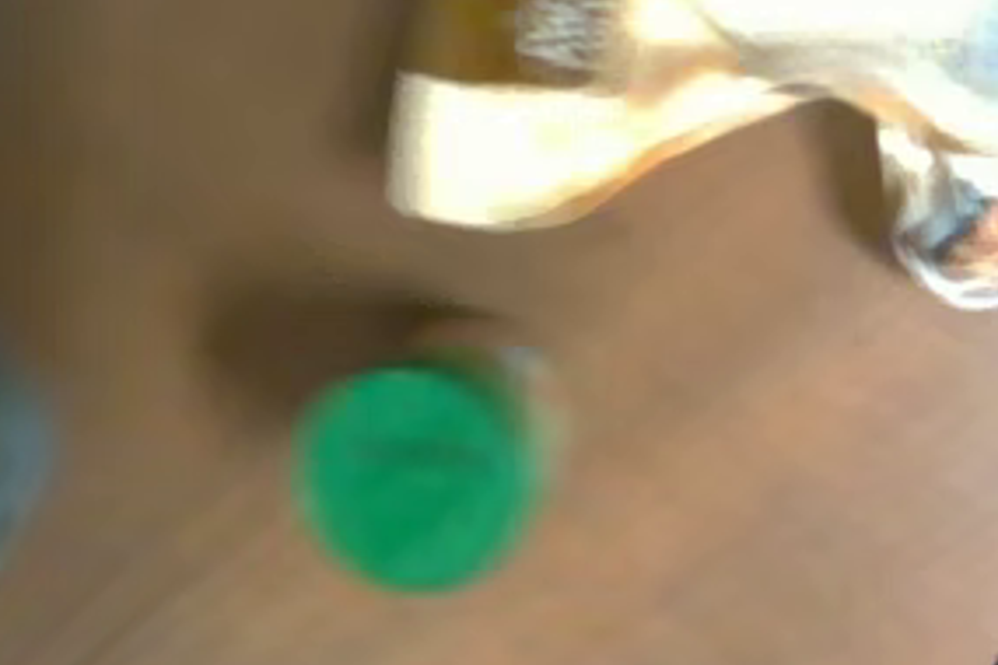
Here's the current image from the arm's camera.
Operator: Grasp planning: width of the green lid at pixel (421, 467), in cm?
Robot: 6.7 cm
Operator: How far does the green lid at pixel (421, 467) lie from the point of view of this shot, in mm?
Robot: 316 mm
